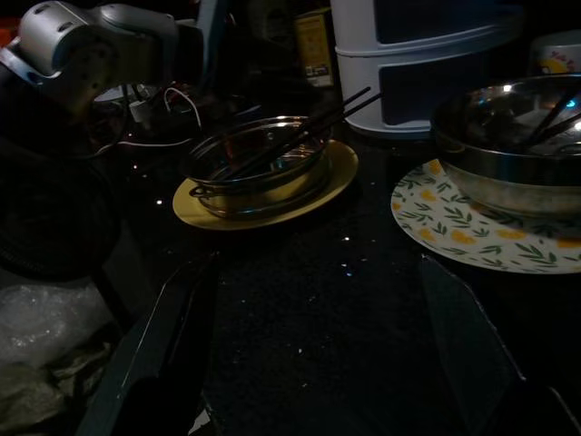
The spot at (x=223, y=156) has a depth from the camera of 448 millimeters.
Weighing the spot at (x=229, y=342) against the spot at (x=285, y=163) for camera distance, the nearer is the spot at (x=229, y=342).
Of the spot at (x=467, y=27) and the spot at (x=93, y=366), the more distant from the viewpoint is the spot at (x=93, y=366).
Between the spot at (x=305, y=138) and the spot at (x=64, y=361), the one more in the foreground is the spot at (x=305, y=138).
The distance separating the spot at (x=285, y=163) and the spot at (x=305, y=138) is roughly 38 millimeters.
